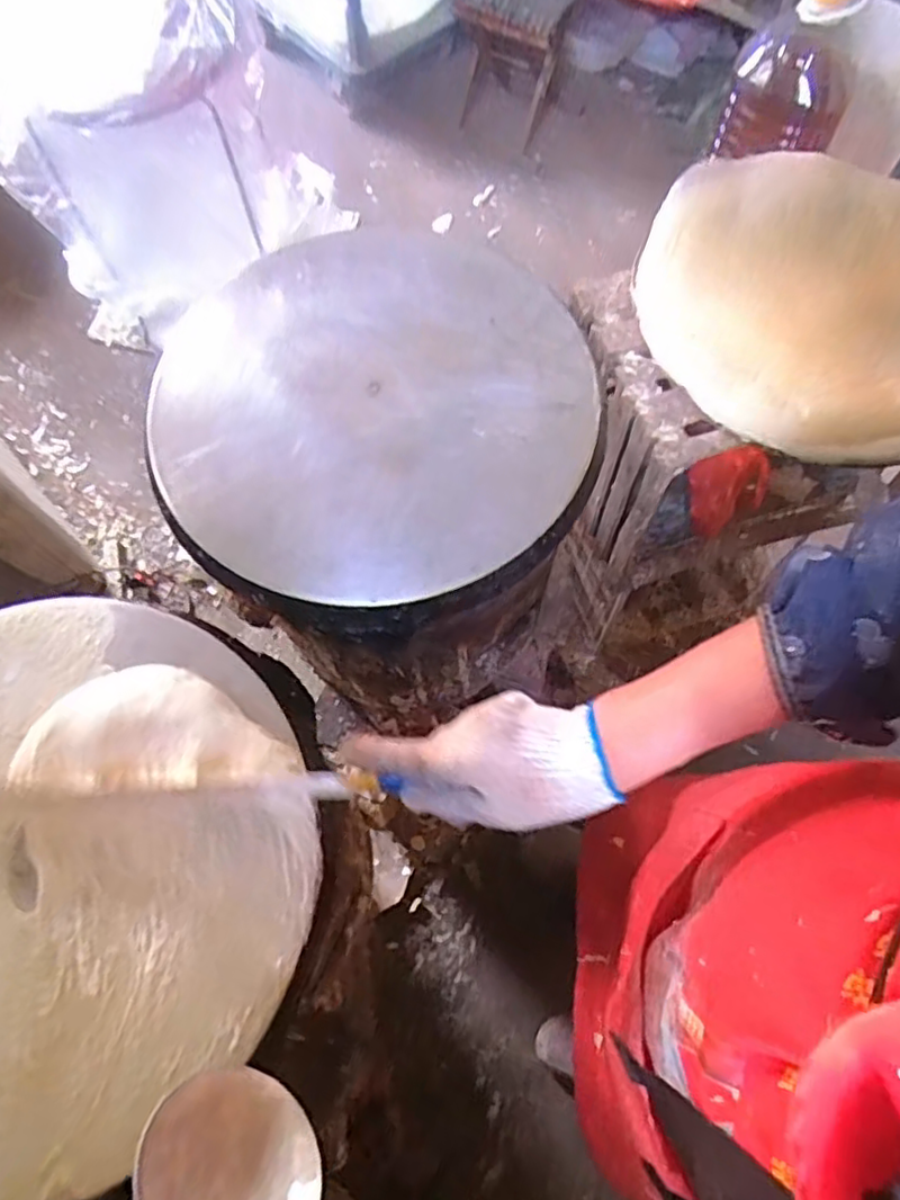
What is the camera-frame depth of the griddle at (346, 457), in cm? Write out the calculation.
Edge pixels: (145, 431), (602, 431)
True size across the view ≈ 40.6 cm
Apparent size = 602 − 145 = 457 px
Focal length ≈ 720 px
Depth = focal length × true size / apparent size = 720 × 40.6 / 457 = 64.0 cm
